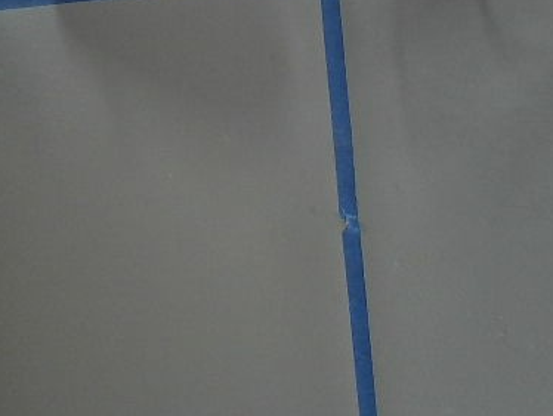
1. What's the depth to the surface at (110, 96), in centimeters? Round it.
Estimated at 37 centimeters.
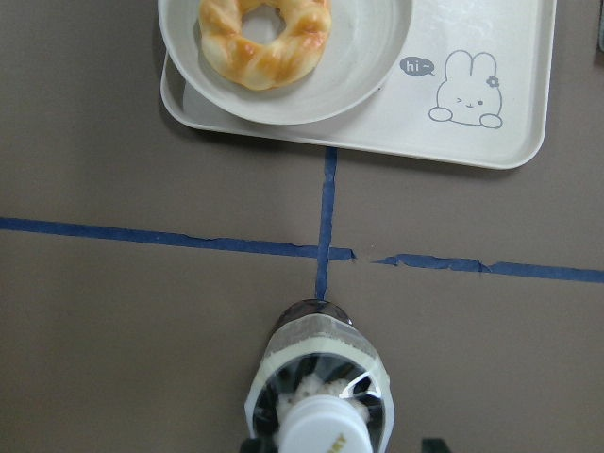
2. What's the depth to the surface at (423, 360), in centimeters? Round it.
Estimated at 35 centimeters.
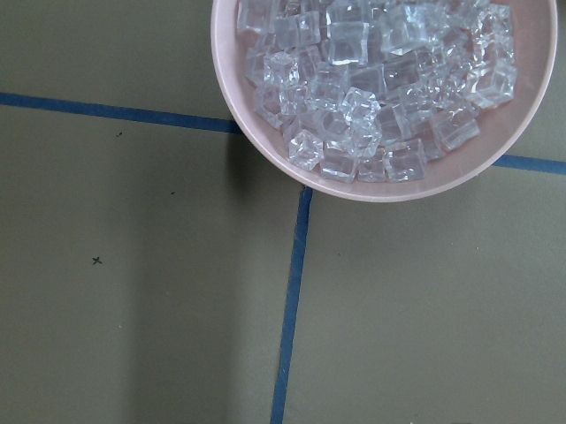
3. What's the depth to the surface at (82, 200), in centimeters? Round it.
Estimated at 34 centimeters.
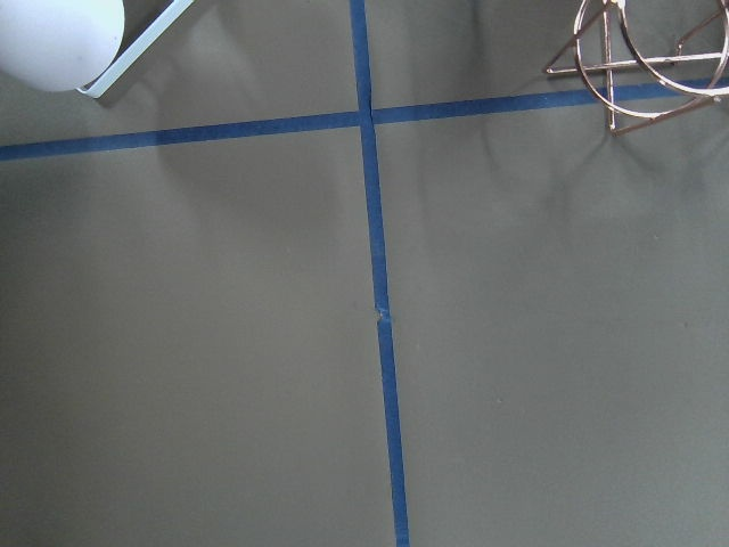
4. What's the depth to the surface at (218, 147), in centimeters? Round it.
Estimated at 36 centimeters.
